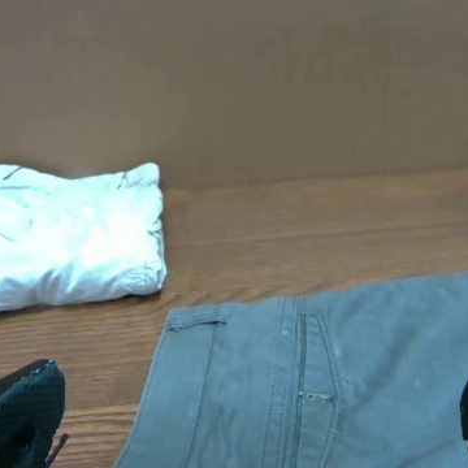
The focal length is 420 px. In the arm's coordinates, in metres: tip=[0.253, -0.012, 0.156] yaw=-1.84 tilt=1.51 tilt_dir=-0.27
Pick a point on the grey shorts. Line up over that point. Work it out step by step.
Grey shorts: pixel (307, 381)
Where the gripper would land: below the image
Error right in the image ≈ 0.025 m
Error up in the image ≈ 0.148 m
Image right, in the arm's axes = (cos(yaw), sin(yaw)) = (cos(-1.84), sin(-1.84)) = (-0.266, -0.964)
Image up, in the arm's axes = (-sin(yaw), cos(yaw)) = (0.964, -0.266)
Move = error right * image right + error up * image up = 0.025 * (-0.266, -0.964) + 0.148 * (0.964, -0.266) = (0.136, -0.063) m
Goal = tip + move = (0.253, -0.012) + (0.136, -0.063) = (0.389, -0.075) m
Distance to move = sqrt(0.136^2 + (-0.063)^2) = 0.150 m
Lined up to begin with (within 0.02 m)? 0.150 >= 0.02, so no
